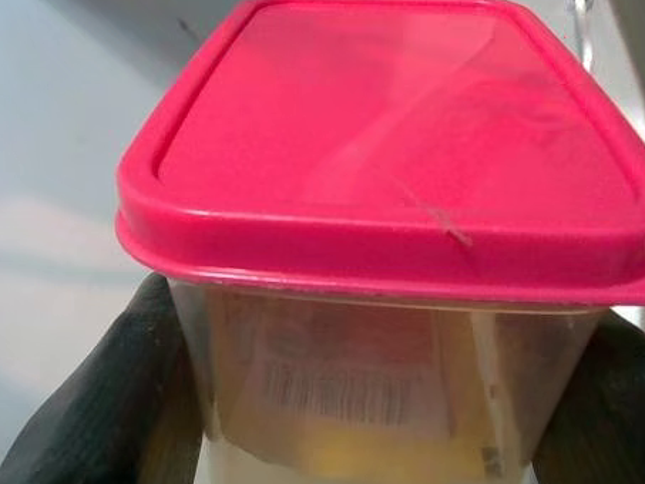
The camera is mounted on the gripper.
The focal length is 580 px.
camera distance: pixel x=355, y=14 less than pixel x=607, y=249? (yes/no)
No.
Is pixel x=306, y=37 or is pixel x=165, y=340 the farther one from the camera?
Pixel x=306, y=37.
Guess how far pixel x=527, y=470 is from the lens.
~4 in.
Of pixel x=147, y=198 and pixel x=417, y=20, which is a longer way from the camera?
Pixel x=417, y=20.
